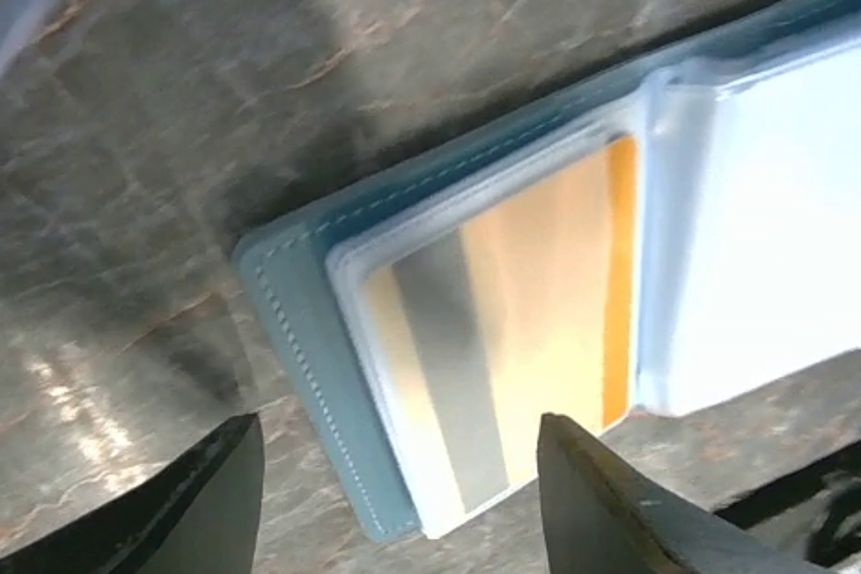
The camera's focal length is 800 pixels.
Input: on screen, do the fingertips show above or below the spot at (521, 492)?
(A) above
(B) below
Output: A
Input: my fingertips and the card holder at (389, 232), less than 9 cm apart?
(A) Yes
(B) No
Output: A
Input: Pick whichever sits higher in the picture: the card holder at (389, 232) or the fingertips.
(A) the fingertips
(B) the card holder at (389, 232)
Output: B
